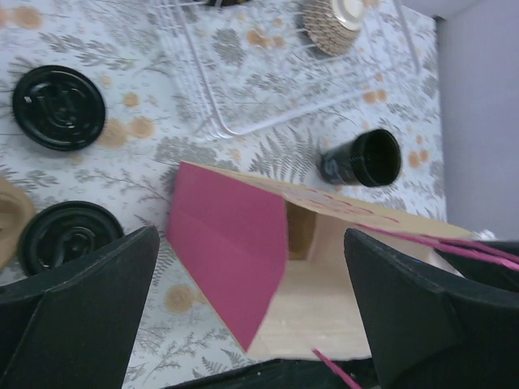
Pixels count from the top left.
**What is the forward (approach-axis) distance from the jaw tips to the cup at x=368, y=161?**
291 millimeters

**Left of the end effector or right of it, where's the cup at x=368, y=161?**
right

